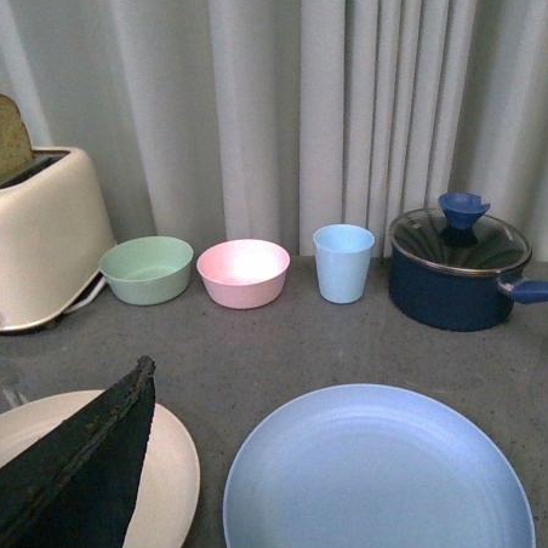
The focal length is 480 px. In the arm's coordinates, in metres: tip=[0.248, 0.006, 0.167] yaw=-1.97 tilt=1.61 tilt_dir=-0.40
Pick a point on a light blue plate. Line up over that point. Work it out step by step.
Light blue plate: pixel (358, 469)
Where the gripper would land: below the picture
Gap right in the picture ≈ 0.023 m
Gap up in the picture ≈ 0.198 m
Picture right, in the arm's axes = (cos(yaw), sin(yaw)) = (cos(-1.97), sin(-1.97)) = (-0.389, -0.921)
Picture up, in the arm's axes = (-sin(yaw), cos(yaw)) = (0.921, -0.389)
Move = gap right × picture right + gap up × picture up = 0.023 × (-0.389, -0.921) + 0.198 × (0.921, -0.389) = (0.173, -0.098) m
Goal = tip + move = (0.248, 0.006) + (0.173, -0.098) = (0.421, -0.092) m
Length of the move = √(0.173² + (-0.098)²) = 0.199 m
Lined up before the move (within 0.02 m)? 0.199 ≥ 0.02, so no
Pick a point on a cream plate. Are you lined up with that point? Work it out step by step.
Cream plate: pixel (167, 497)
Where the gripper would land: below the picture
Gap right in the picture ≈ -0.124 m
Gap up in the picture ≈ 0.165 m
Picture right, in the arm's axes = (cos(yaw), sin(yaw)) = (cos(-1.97), sin(-1.97)) = (-0.389, -0.921)
Picture up, in the arm's axes = (-sin(yaw), cos(yaw)) = (0.921, -0.389)
Move = gap right × picture right + gap up × picture up = -0.124 × (-0.389, -0.921) + 0.165 × (0.921, -0.389) = (0.200, 0.050) m
Goal = tip + move = (0.248, 0.006) + (0.200, 0.050) = (0.448, 0.056) m
Length of the move = √(0.200² + 0.050²) = 0.206 m
Lined up (within 0.02 m)? 0.206 ≥ 0.02, so no
